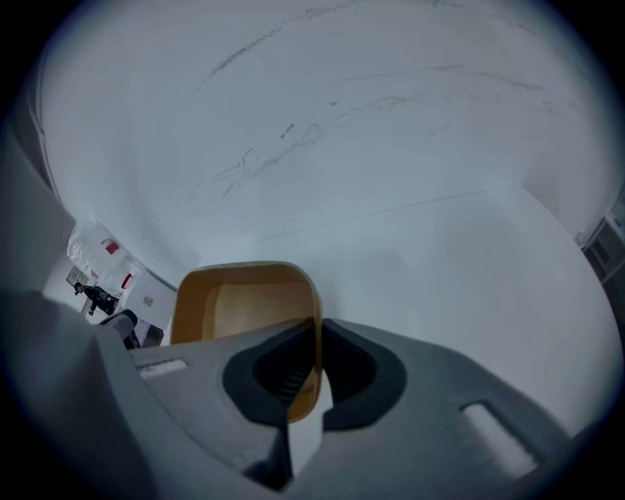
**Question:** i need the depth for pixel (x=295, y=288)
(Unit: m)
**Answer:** I'd say 0.140 m.

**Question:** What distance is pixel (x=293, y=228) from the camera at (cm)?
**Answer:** Pixel (x=293, y=228) sits about 36.7 cm away.

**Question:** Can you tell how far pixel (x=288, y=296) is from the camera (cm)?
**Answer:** Close to 14.1 cm.

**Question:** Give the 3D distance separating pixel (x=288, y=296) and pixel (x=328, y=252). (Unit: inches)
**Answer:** ~6.2 in

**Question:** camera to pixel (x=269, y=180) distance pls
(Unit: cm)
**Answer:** Pixel (x=269, y=180) sits about 28.6 cm away.

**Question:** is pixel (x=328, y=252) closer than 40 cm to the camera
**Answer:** yep

